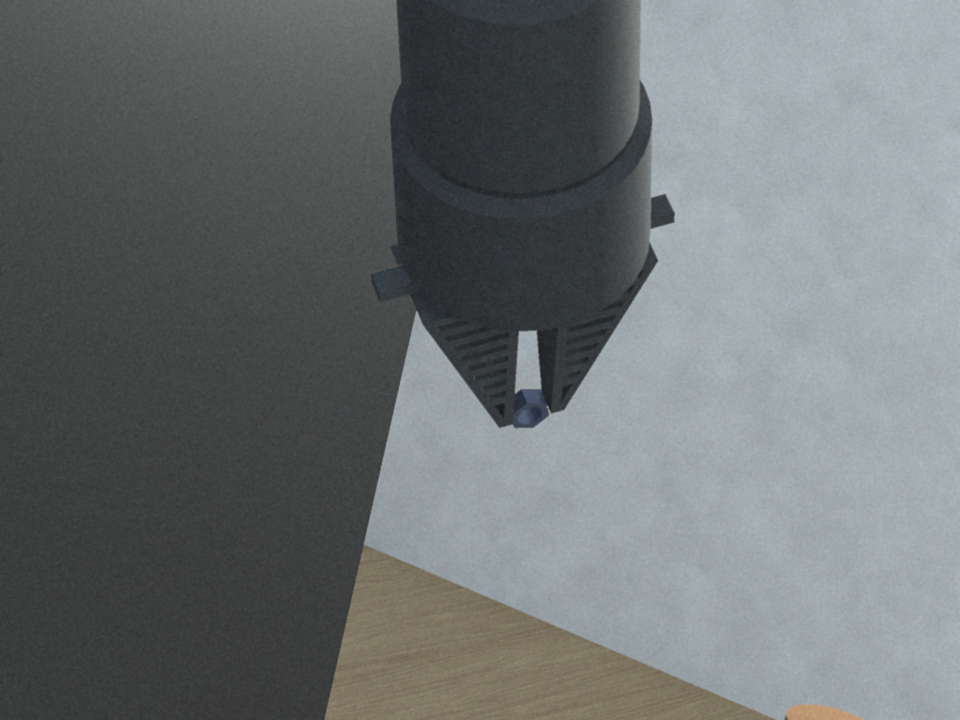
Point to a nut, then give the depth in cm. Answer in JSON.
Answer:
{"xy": [529, 408], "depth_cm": 130.7}

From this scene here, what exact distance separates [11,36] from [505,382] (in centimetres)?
23.4

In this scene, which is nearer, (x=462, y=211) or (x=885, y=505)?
(x=462, y=211)

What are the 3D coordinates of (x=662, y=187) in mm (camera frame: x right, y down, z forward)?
(181, -171, 3782)

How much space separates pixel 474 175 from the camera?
1156 millimetres

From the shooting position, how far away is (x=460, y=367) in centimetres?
125.1

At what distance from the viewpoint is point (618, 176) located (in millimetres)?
1169

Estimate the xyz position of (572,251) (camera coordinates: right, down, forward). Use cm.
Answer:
(2.9, -3.3, 117.8)

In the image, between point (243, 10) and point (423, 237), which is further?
point (243, 10)

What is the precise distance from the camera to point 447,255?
118.7 cm

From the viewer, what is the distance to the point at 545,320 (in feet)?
3.939

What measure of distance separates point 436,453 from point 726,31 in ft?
1.833

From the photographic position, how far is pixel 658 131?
12.386 ft

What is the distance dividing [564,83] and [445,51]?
0.119 ft

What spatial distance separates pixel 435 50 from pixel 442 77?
0.010 m

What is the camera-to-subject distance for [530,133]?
113.7 cm

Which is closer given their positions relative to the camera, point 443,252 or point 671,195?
point 443,252

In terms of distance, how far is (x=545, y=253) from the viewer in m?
1.175
